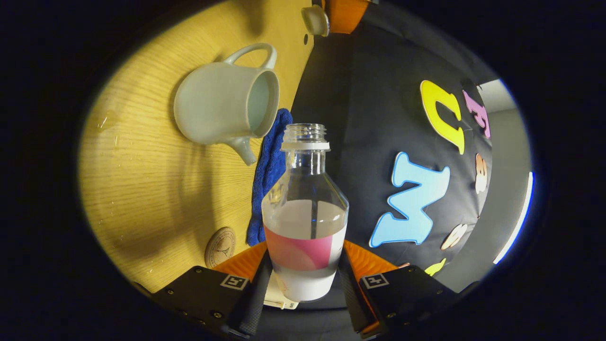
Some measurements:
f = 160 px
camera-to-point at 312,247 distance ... 7.8 cm.
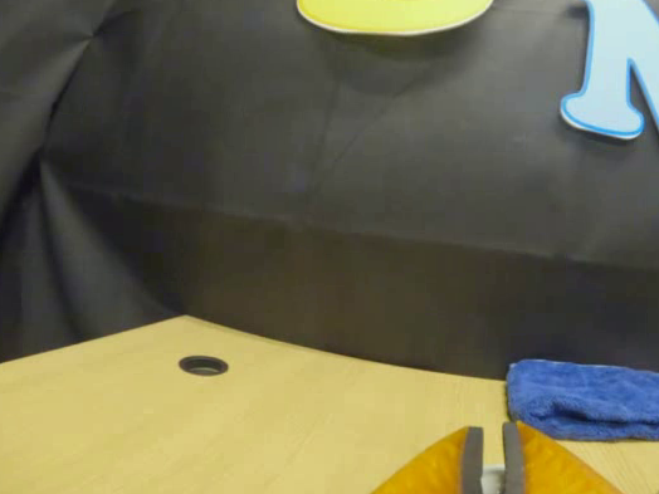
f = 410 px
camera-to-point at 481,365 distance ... 48.4 cm.
